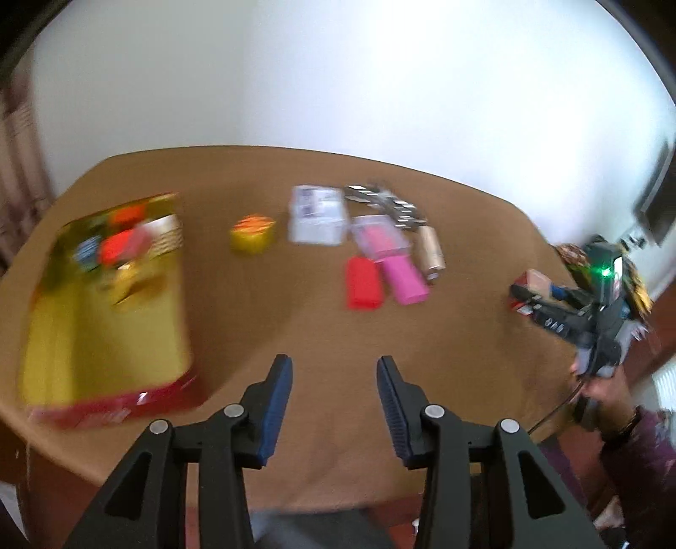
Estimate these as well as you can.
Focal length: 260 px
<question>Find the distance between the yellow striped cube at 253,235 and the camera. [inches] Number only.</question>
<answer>10.3</answer>
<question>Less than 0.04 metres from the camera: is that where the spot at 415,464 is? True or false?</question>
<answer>false</answer>
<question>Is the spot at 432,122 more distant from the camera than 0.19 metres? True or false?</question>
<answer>true</answer>
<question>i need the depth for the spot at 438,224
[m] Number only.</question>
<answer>0.407</answer>
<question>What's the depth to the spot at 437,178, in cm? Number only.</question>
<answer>55.0</answer>
